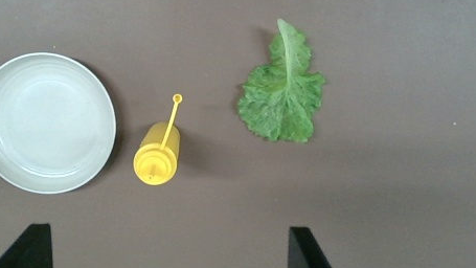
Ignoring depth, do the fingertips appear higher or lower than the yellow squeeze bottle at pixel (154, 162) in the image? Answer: lower
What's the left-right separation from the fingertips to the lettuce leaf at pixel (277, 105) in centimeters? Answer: right by 12cm
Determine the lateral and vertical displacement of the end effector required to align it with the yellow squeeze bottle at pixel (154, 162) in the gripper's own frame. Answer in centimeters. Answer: left by 4cm; down by 5cm
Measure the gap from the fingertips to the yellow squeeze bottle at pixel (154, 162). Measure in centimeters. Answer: 27cm
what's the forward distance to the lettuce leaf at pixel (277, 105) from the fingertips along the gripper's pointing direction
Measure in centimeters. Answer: 40cm
